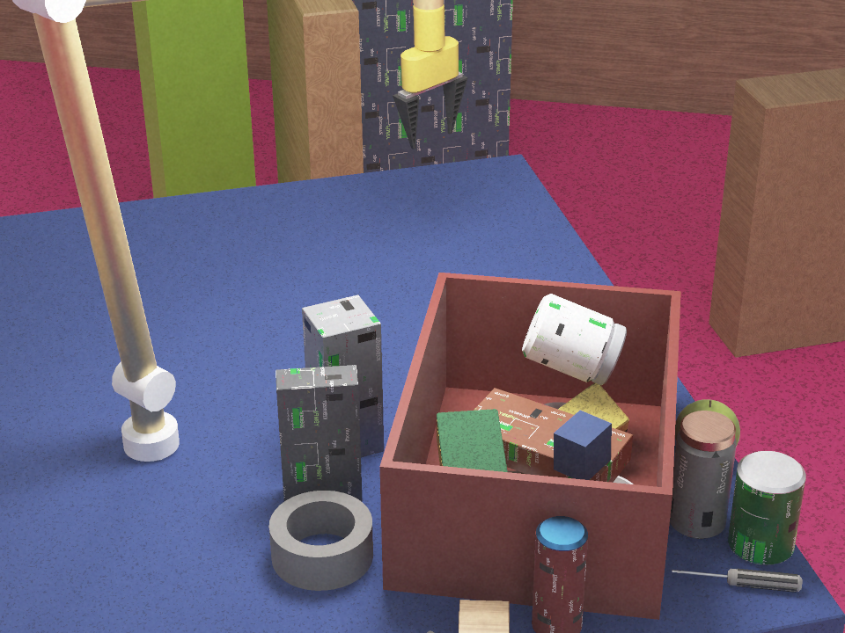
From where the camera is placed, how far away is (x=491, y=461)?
1.65 metres

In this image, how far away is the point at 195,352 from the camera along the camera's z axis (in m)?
2.07

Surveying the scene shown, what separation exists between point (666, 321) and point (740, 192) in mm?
1525

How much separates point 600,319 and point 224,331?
582 millimetres

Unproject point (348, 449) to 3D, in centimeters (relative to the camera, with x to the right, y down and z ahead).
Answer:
(-8.5, 15.3, 175.0)

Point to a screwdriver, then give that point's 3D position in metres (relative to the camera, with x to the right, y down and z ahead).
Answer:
[757, 579], at (0.364, 0.286, 1.658)

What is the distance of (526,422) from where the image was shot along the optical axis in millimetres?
1744

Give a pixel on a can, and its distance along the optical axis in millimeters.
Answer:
[559, 575], 1546 millimeters

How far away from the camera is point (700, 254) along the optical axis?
153.18 inches

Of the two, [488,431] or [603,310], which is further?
[603,310]

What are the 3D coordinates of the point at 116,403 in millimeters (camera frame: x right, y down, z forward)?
(-395, 113, 1970)

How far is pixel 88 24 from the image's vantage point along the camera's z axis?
4863 mm

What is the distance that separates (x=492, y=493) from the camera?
1.57m

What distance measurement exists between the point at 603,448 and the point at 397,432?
22.6cm

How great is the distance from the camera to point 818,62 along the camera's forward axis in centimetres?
445.7

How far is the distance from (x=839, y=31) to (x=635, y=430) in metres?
2.82

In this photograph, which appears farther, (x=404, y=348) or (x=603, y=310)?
(x=404, y=348)

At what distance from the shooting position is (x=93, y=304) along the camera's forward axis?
217.6 centimetres

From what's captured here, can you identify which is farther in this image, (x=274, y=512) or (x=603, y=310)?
(x=603, y=310)
